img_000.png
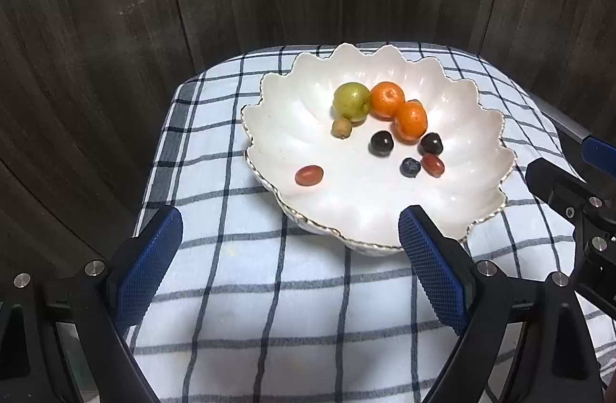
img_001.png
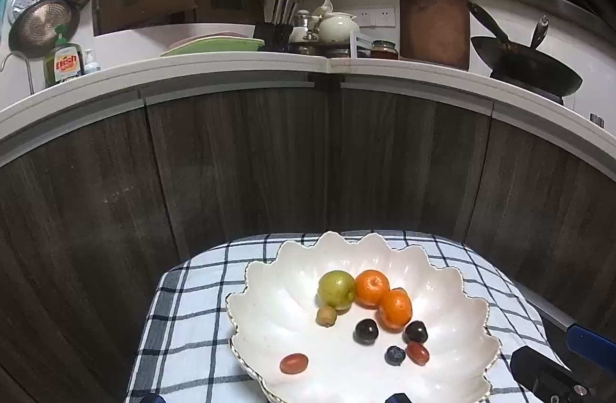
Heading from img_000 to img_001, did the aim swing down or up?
up
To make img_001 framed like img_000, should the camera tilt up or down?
down
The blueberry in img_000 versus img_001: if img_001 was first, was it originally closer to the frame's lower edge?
yes
